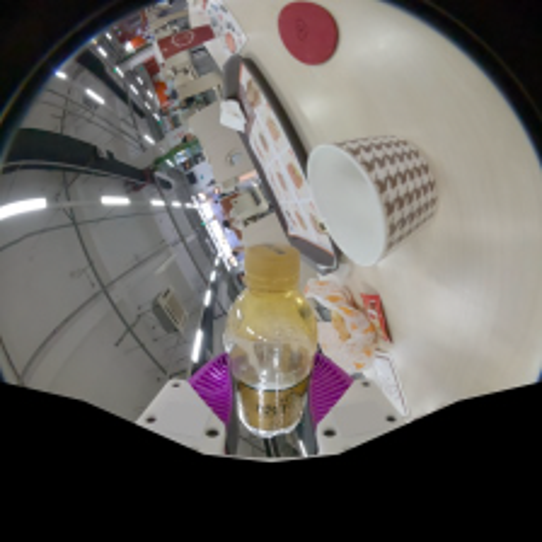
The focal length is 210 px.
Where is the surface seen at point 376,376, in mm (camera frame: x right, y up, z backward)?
(219, -224, -364)

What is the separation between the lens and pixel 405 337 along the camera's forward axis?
208 millimetres

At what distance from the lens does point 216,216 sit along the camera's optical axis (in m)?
7.585

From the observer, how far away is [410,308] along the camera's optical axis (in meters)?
0.181

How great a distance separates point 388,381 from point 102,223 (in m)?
5.218

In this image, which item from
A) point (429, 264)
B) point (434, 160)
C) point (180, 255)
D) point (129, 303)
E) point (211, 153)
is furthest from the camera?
point (180, 255)

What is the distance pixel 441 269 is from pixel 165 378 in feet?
17.304

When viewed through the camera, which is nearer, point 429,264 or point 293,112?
point 429,264

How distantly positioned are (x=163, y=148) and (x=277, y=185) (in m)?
7.223

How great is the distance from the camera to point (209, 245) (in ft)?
26.493

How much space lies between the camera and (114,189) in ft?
13.842

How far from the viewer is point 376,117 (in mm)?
105

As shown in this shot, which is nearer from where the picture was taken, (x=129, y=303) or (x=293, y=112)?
(x=293, y=112)

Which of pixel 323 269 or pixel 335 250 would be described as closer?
pixel 335 250

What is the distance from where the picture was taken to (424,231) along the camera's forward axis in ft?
0.402

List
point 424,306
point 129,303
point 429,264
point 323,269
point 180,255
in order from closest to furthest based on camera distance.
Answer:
1. point 429,264
2. point 424,306
3. point 323,269
4. point 129,303
5. point 180,255

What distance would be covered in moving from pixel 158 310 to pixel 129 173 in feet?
12.532

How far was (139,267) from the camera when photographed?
4.578 m

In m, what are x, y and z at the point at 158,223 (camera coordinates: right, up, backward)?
(-3.851, 1.560, -6.302)

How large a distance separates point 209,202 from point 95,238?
16.145ft

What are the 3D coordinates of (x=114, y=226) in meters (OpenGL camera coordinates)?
(-3.758, 1.043, -3.915)

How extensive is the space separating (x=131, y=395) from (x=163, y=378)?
1.217m

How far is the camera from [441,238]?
107 millimetres
